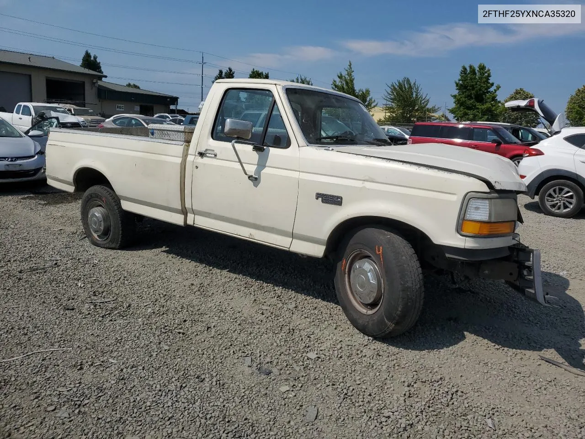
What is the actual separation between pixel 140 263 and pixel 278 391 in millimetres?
2917

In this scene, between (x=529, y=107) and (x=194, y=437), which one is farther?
(x=529, y=107)

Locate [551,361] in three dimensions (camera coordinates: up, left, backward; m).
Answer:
(-1.10, -2.02, -3.59)

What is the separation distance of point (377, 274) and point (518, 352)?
4.34ft

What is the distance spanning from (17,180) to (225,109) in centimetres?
681

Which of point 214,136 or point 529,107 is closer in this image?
point 214,136

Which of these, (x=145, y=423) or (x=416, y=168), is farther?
(x=416, y=168)

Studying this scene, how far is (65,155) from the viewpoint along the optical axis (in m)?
6.05

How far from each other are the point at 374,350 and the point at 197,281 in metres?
2.09

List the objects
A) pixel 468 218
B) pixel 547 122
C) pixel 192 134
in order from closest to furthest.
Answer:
pixel 468 218
pixel 192 134
pixel 547 122

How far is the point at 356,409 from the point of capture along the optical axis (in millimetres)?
2945

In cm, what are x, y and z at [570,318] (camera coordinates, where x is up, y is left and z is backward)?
(-94, -264, -438)

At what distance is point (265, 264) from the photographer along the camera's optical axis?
5461 millimetres

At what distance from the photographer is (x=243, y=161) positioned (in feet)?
14.4

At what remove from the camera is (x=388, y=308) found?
141 inches

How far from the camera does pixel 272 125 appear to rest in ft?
14.3

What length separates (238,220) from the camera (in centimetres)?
450

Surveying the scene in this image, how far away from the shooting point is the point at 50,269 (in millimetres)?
5043

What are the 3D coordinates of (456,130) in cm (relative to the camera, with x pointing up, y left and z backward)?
(280, -516, -1452)

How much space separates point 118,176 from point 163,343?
8.47 ft

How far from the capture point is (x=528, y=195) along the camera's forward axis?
27.6ft

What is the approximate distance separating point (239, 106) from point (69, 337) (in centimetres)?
265

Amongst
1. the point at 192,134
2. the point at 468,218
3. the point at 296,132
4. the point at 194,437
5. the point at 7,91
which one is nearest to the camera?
the point at 194,437
